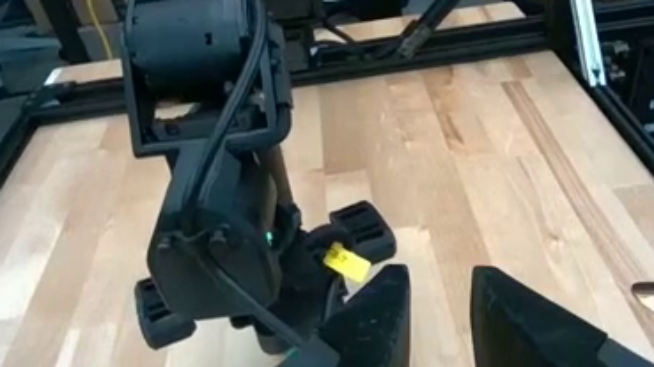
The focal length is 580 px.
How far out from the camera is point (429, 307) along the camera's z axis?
471 millimetres

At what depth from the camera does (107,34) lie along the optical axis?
3.092m

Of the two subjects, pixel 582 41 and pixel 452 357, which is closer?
pixel 452 357

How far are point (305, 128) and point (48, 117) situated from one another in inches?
14.41

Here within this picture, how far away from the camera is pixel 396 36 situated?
33.28 inches

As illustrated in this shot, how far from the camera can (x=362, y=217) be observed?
433mm

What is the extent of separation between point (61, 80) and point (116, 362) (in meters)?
0.562

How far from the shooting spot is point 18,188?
70.4 centimetres

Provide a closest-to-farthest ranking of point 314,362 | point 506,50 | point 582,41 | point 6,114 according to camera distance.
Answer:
point 314,362 < point 582,41 < point 506,50 < point 6,114

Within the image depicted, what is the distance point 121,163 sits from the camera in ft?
2.340

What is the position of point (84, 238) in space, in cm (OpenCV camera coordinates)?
(-25.0, 5.7, 61.4)

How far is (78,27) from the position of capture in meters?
2.652

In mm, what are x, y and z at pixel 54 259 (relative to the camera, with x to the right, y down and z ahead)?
(-271, 76, 594)

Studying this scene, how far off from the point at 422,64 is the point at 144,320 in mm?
530

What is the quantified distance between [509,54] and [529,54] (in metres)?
0.027

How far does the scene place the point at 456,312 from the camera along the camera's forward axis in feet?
1.518

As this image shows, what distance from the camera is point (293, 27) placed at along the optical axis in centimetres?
75.8

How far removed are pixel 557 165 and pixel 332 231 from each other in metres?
0.301

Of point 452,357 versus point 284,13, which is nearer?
point 452,357

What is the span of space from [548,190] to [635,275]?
0.128 meters

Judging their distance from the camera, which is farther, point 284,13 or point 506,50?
point 506,50

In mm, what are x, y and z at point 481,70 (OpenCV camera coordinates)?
(209, -153, 762)

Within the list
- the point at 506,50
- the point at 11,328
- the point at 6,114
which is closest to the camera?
the point at 11,328
